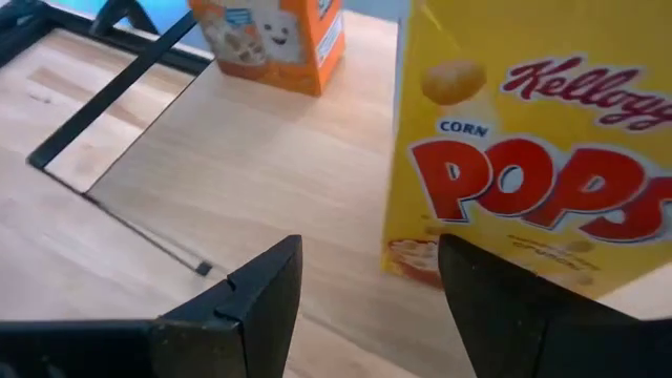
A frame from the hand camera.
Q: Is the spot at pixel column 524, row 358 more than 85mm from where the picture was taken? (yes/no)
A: No.
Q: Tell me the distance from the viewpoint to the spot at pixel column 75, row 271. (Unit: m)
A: 0.316m.
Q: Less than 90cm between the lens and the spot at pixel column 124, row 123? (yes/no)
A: Yes.
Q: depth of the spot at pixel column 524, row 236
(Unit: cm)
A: 9.1cm.
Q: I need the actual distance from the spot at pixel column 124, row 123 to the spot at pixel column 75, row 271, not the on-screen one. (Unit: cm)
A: 18.0cm.
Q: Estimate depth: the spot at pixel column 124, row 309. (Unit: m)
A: 0.297m.
